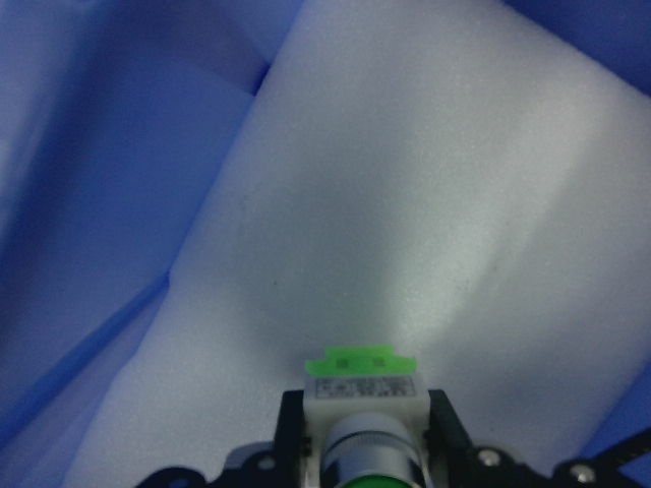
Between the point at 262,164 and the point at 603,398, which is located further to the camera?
the point at 603,398

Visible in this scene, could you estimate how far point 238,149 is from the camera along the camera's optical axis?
181 millimetres

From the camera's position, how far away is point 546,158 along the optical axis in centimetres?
18.2

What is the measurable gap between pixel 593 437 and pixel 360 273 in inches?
4.94

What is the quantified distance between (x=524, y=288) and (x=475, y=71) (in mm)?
88

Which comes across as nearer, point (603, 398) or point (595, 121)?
point (595, 121)

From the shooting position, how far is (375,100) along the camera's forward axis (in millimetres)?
177

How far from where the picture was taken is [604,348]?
0.20 m

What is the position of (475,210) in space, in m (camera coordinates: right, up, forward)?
(0.058, 0.013, 0.187)

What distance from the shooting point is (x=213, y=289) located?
0.633 feet

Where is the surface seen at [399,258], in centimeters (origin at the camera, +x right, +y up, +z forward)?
(2.8, -0.6, 19.0)

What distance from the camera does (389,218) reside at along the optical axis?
18.6 cm

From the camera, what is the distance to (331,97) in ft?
0.58

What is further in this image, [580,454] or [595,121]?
[580,454]

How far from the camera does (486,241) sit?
7.46 inches

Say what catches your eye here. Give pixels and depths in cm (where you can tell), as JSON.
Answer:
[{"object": "button", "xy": [366, 432]}, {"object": "white foam liner", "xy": [407, 203], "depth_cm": 18.5}]

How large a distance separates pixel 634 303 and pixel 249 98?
17.5cm

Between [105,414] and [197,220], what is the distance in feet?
0.32
